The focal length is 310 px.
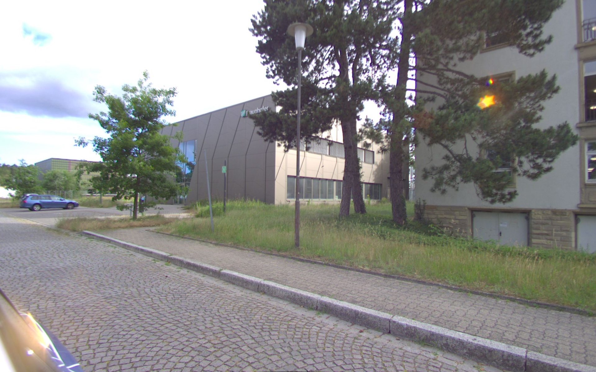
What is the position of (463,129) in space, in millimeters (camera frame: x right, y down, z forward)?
(5021, -1586, 9111)

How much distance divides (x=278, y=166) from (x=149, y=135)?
12.5m

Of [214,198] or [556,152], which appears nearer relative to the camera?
[556,152]

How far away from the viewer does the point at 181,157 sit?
1506 cm

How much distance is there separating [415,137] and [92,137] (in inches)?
536

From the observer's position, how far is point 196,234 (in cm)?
1032

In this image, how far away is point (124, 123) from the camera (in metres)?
14.1

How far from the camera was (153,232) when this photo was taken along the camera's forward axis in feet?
38.0

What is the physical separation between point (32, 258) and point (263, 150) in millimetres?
21006

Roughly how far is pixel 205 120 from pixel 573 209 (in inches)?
1207

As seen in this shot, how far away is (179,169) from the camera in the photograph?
15.9m

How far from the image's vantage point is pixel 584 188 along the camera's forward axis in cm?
1352

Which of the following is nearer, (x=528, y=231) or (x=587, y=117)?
(x=587, y=117)

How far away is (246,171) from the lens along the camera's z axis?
94.3ft

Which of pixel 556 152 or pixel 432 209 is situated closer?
pixel 556 152

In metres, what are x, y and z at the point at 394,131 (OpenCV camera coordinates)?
(3.02, -1.57, 9.29)

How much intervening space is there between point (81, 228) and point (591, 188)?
21829mm

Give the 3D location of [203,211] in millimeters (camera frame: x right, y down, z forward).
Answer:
(-6008, 1756, 20653)

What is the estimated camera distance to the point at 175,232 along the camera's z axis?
10940 mm

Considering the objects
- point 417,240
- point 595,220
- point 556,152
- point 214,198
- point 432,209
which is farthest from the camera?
point 214,198

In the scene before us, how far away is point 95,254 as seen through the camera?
8.02 m

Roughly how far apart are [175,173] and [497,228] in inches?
661

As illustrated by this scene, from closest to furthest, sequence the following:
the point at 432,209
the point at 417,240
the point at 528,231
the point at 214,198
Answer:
the point at 417,240 < the point at 528,231 < the point at 432,209 < the point at 214,198
